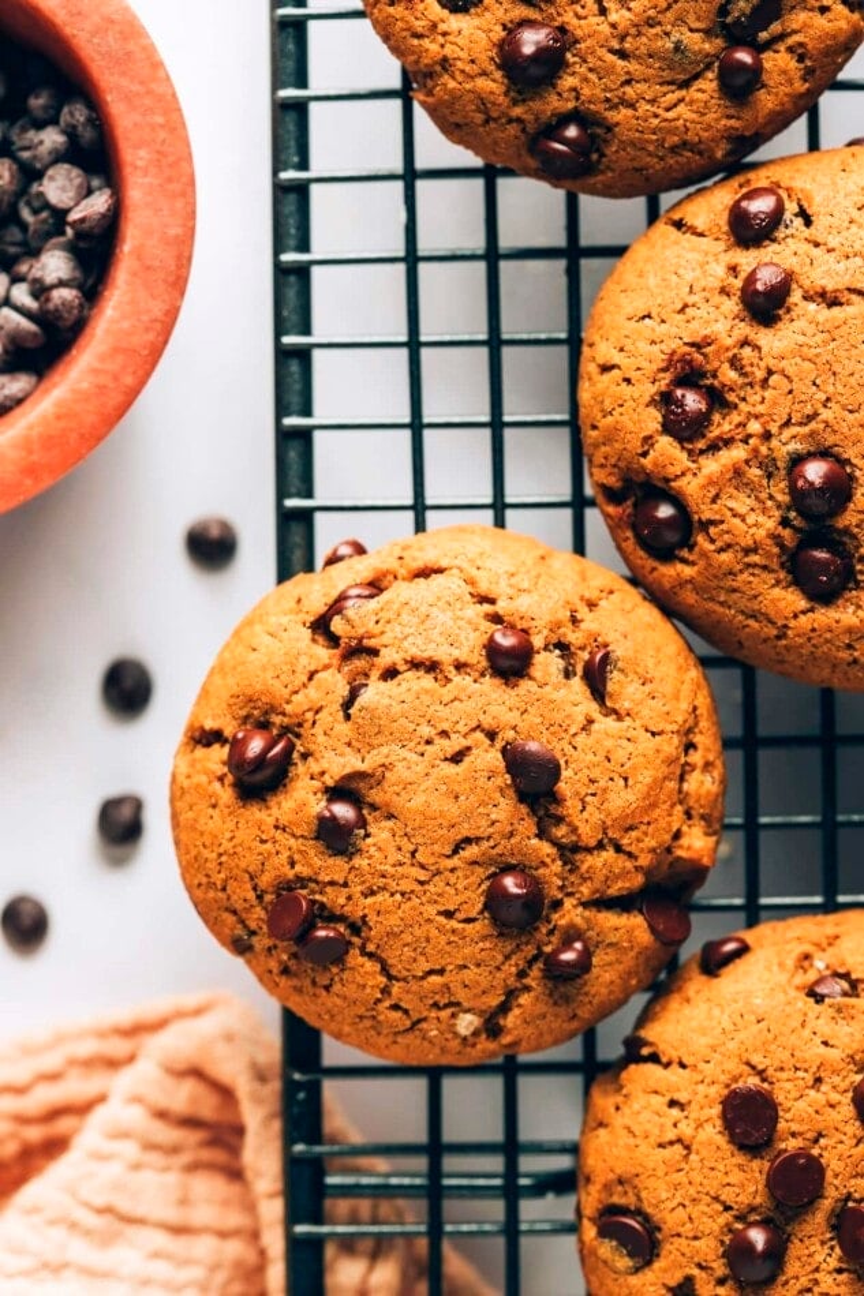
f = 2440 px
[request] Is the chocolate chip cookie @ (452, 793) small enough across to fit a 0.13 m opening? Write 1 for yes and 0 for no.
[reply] 1
